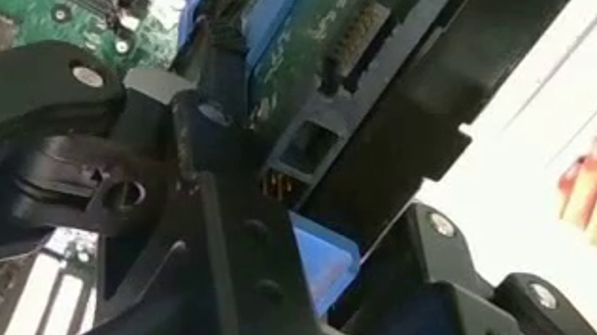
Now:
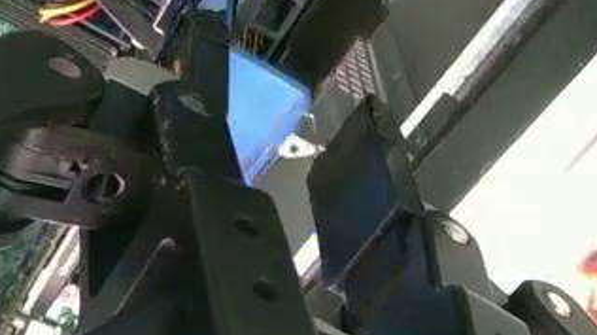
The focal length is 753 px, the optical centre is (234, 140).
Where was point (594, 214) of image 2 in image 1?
[545, 154]
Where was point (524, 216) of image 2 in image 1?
[482, 156]
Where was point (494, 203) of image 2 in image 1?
hidden
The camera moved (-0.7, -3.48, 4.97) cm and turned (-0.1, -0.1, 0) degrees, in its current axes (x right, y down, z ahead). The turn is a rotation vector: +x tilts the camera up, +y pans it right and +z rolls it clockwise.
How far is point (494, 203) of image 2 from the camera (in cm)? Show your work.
In image 1: hidden, so can't triangulate
Depth ≈ 42.6 cm
